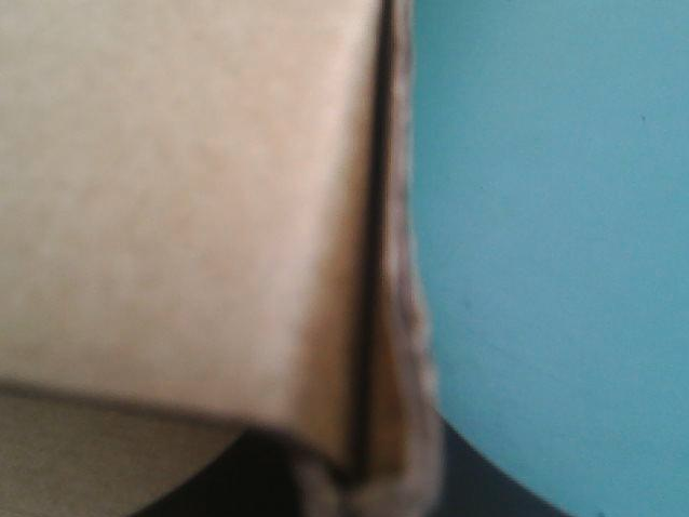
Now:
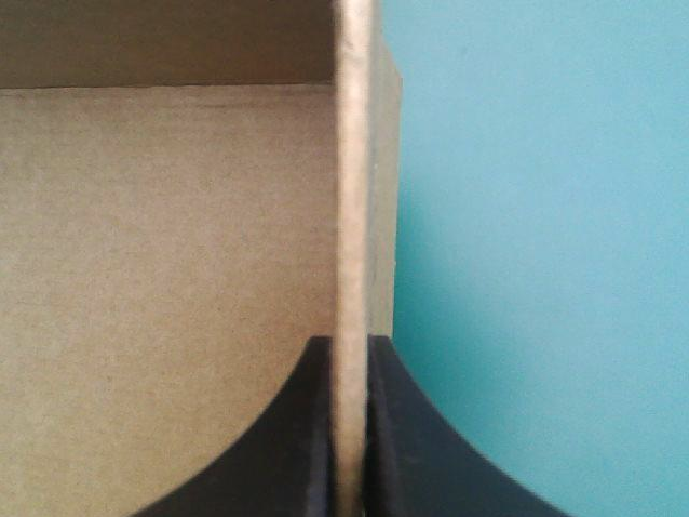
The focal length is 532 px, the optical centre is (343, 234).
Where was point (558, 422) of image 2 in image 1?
out of view
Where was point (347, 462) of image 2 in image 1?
moved
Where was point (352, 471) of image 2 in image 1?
moved
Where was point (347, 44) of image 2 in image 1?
moved
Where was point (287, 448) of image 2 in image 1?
on the gripper
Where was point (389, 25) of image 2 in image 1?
out of view
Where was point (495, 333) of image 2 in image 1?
out of view
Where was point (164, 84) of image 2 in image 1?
out of view
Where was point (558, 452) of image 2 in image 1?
out of view
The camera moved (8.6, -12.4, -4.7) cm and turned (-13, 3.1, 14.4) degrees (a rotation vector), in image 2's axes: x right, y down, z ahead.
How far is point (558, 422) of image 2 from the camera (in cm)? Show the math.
Same point in image 1: out of view, so can't triangulate
Depth by eye ≈ 24.8 cm
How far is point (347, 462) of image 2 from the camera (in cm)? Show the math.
Same point in image 1: it moved, so can't triangulate
Depth by eye ≈ 8.7 cm
